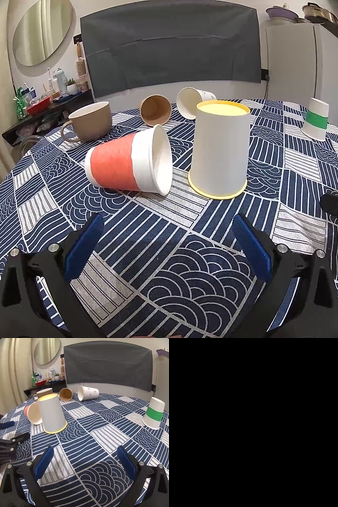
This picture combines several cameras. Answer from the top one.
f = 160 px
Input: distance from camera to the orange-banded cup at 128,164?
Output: Around 14.8 centimeters.
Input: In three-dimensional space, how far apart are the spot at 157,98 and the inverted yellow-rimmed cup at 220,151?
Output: Around 24.1 centimeters.
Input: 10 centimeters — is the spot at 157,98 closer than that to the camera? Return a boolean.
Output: False
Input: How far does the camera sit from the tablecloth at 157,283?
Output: Around 10.4 centimeters.
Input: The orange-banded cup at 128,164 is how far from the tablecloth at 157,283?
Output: Around 10.9 centimeters.
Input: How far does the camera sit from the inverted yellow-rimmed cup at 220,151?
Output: Around 14.3 centimeters.
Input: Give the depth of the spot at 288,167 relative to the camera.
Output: Around 19.4 centimeters.
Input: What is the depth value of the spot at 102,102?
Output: Around 34.2 centimeters.
